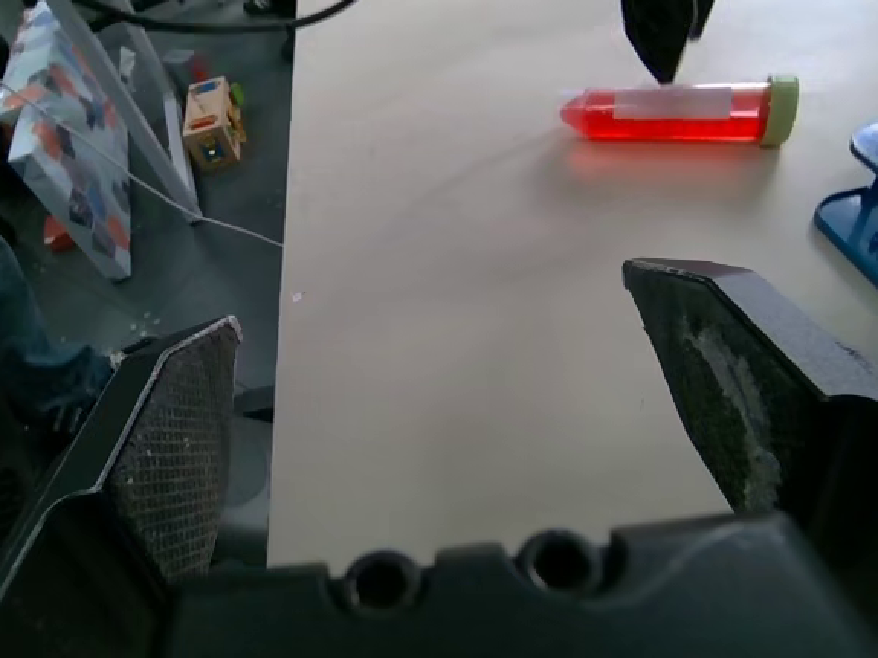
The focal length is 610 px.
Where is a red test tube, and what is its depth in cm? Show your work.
Location: (723, 112)
Edges: (679, 86), (679, 141)
Apparent size = 141 - 86 = 55 px
True size ≈ 2.7 cm
Distance from the camera = focal length * true size / apparent size = 610 * 2.7 / 55 = 29.9 cm
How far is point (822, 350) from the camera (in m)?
0.065
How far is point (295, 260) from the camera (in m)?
0.324
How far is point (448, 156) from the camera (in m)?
0.361
